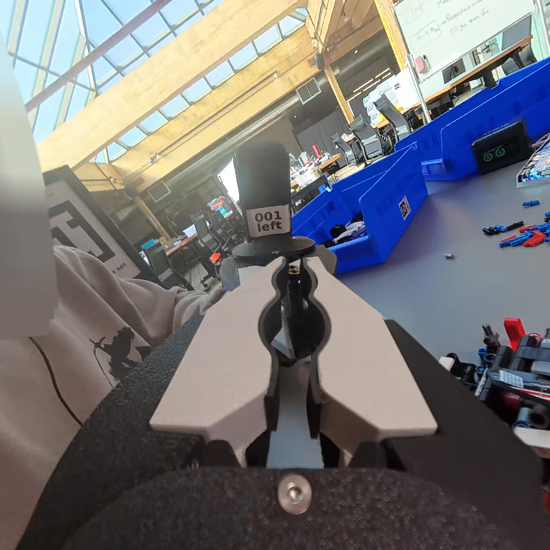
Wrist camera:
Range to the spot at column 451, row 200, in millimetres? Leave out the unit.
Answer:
487
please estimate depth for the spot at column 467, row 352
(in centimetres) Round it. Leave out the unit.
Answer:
21
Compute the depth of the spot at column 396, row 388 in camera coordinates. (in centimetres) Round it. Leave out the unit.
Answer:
7
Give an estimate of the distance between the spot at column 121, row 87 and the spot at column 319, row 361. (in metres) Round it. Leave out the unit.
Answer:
5.98
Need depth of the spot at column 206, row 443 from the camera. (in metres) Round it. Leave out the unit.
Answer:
0.06
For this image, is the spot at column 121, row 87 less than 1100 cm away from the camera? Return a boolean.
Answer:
true
